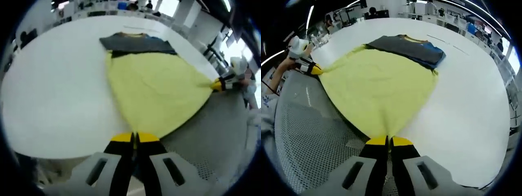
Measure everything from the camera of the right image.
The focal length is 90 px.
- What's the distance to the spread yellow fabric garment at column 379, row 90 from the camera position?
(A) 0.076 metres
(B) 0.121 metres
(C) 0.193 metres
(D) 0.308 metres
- C
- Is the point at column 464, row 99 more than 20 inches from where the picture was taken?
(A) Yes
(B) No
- B
